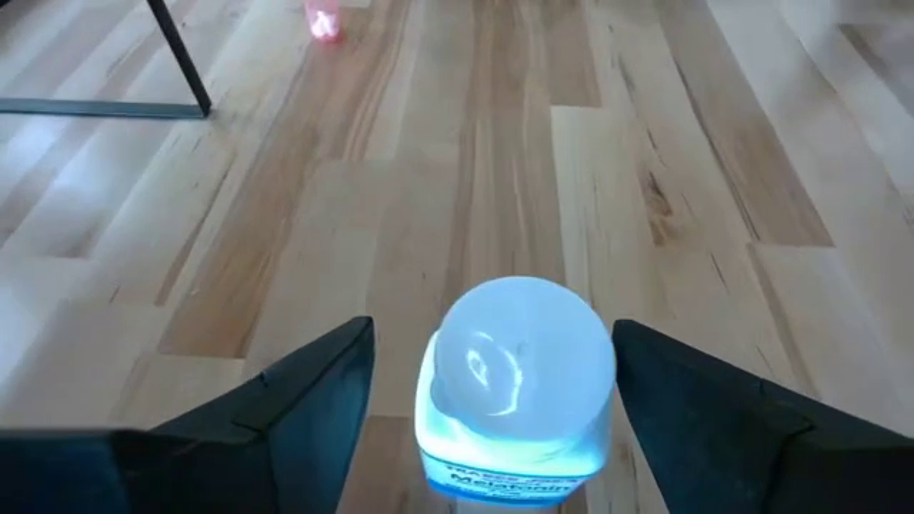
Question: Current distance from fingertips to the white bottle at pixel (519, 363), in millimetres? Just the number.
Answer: 12

